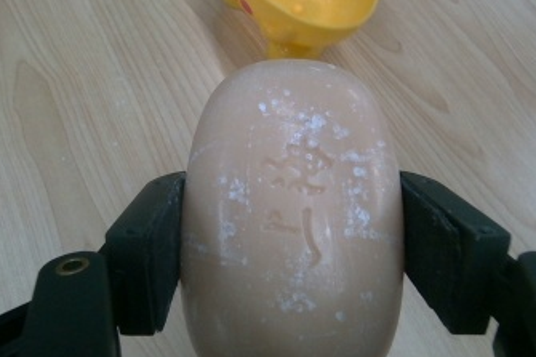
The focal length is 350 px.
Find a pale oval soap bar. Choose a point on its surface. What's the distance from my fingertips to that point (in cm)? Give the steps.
Where the fingertips would meet: at (289, 199), depth: about 11.2 cm
Pale oval soap bar: at (292, 255), depth: about 6.8 cm
Forward = object depth - fingertip depth = 6.8 - 11.2 = -4.4 cm
Right of the fingertips: about -0.3 cm
Down from the fingertips: about 0.8 cm
Distance = sqrt(forward^2 + right^2 + down^2) = sqrt((-4.4)^2 + (-0.3)^2 + 0.8^2) = 4.5 cm
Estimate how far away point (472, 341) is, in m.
0.17
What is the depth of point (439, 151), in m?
0.21
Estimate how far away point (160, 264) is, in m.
0.07
